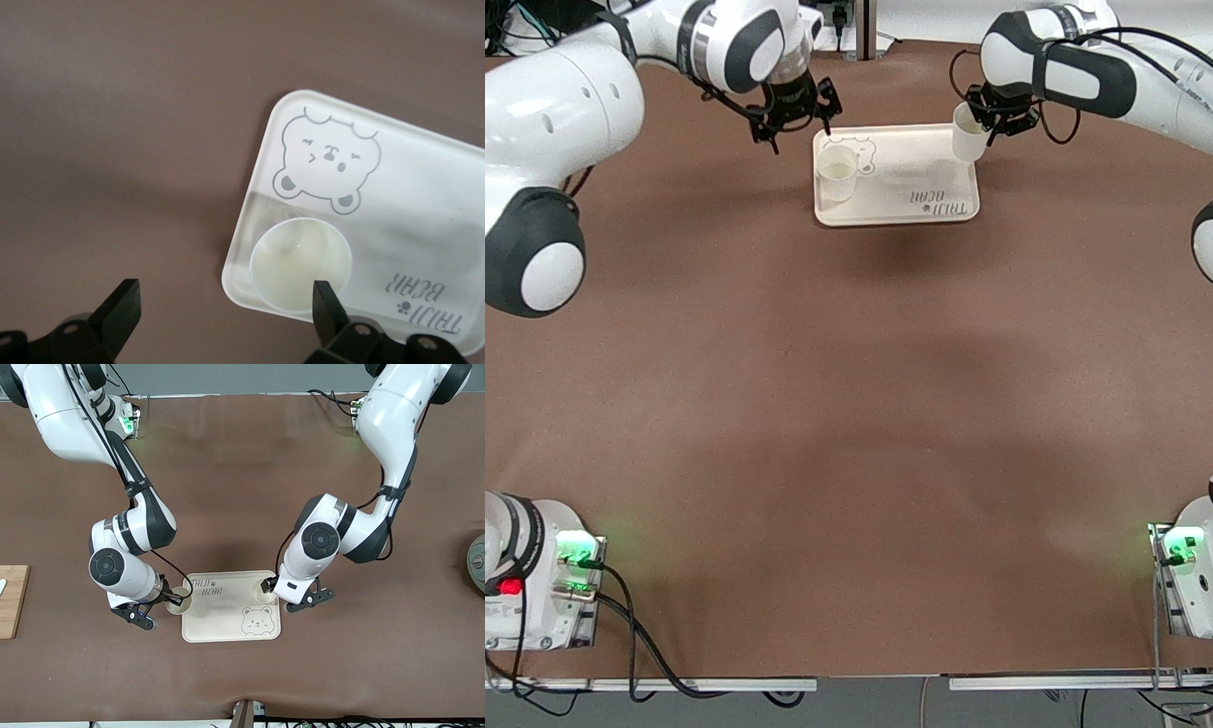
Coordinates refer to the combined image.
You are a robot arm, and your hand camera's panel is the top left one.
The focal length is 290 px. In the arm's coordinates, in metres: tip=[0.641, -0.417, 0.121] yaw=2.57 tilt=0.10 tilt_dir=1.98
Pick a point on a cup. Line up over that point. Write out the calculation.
Cup: at (299, 266)
Going straight down, the gripper lands at: (223, 228)
Offset right in the image ≈ 0.076 m
Offset up in the image ≈ -0.040 m
Image right, in the arm's axes = (cos(yaw), sin(yaw)) = (cos(2.57), sin(2.57)) = (-0.841, 0.541)
Image up, in the arm's axes = (-sin(yaw), cos(yaw)) = (-0.541, -0.841)
Move = offset right × image right + offset up × image up = 0.076 × (-0.841, 0.541) + (-0.040) × (-0.541, -0.841) = (-0.042, 0.075) m
Target = tip + move = (0.641, -0.417) + (-0.042, 0.075) = (0.599, -0.342) m
Distance to move = √((-0.042)² + 0.075²) = 0.086 m
Lined up before moving (within 0.02 m)? 0.086 ≥ 0.02, so no
